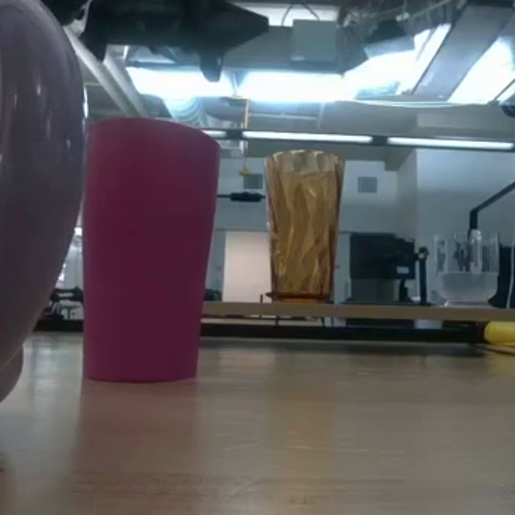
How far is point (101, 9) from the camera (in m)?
0.556
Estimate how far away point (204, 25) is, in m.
0.533
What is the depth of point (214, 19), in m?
0.541
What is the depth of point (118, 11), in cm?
55.3
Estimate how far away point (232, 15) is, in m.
0.547
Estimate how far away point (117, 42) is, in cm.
58.1
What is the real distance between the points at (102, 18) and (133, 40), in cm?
3.9
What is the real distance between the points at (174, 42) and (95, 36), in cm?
9.5
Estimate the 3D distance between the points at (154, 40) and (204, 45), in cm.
5.8
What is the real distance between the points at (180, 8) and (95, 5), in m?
0.127
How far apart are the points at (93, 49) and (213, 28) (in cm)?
15.0
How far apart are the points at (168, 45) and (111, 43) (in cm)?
7.5
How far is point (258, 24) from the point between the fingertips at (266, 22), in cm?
1.3
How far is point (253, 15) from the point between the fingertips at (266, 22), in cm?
1.7
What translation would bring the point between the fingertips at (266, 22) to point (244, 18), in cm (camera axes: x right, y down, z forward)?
-2.5, 0.0, -1.0
